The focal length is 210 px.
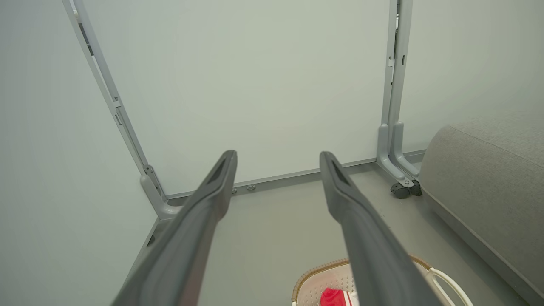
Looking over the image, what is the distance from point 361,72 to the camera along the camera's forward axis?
749 millimetres

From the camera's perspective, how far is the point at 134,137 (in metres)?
0.732

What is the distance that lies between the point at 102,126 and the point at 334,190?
669 mm

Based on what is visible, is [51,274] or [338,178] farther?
[51,274]

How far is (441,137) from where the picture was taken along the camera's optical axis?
0.581 m

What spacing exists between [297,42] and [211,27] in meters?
0.274

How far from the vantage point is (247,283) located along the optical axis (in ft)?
1.897

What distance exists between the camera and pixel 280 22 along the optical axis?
65.1cm

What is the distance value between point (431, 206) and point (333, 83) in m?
0.516

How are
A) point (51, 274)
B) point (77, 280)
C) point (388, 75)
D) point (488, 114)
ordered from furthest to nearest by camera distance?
point (388, 75) > point (488, 114) > point (77, 280) > point (51, 274)

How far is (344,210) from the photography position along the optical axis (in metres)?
0.080

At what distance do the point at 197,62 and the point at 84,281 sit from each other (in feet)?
2.080

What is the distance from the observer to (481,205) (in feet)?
1.502

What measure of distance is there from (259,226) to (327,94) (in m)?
0.545

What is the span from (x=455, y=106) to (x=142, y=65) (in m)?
1.197

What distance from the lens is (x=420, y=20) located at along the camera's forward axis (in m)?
0.693

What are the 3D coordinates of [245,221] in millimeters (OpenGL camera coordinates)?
(-103, -284, -790)

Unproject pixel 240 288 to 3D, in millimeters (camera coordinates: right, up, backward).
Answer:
(-88, -396, -569)

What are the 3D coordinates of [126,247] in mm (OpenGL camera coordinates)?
(-404, -281, -560)

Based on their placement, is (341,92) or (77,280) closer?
(77,280)

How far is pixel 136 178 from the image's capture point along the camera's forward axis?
0.659 metres

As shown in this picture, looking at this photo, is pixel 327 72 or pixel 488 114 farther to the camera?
pixel 327 72

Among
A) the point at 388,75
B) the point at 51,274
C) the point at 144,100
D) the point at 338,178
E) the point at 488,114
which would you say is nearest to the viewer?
the point at 338,178
